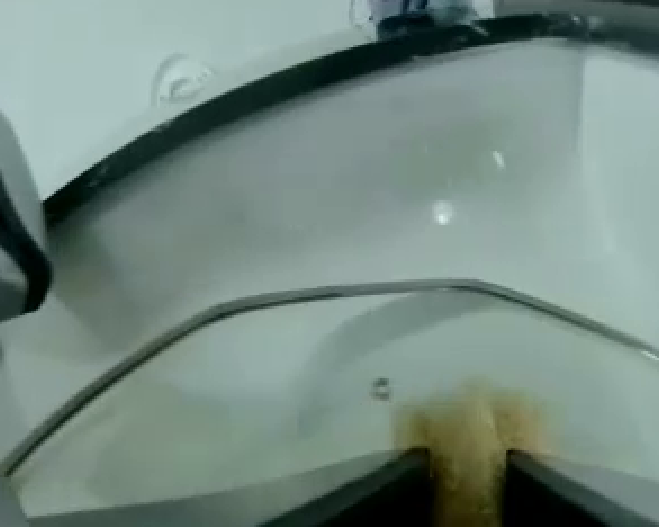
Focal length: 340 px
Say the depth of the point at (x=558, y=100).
Close to 14.7 cm.
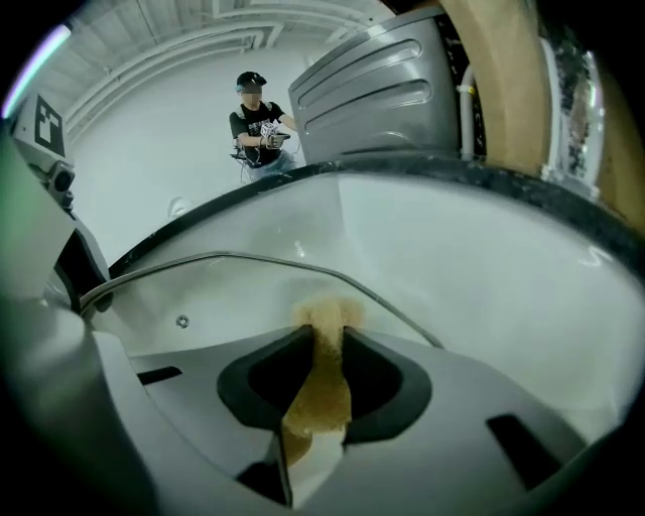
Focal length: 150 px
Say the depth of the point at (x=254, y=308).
Close to 14.0 cm.
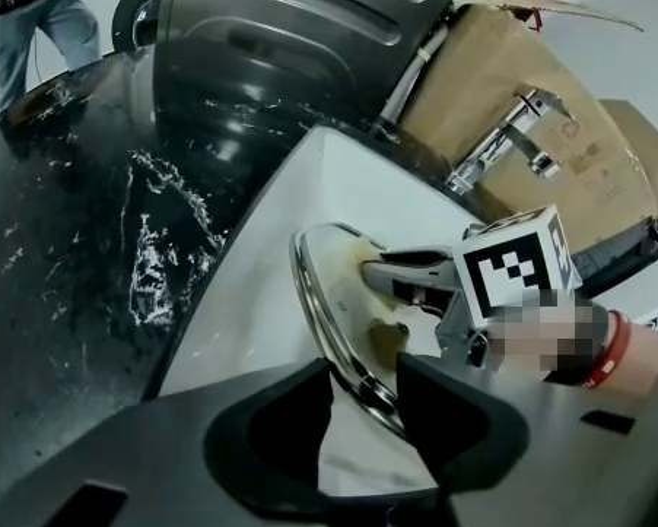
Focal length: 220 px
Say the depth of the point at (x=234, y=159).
Close to 13.2 cm.
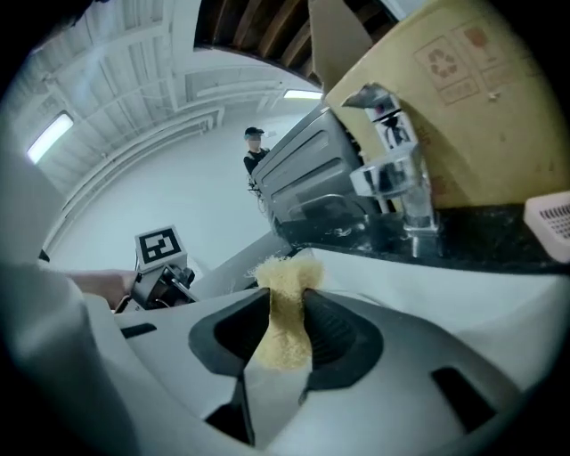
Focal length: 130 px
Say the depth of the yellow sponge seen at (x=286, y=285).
Close to 10.5 cm.
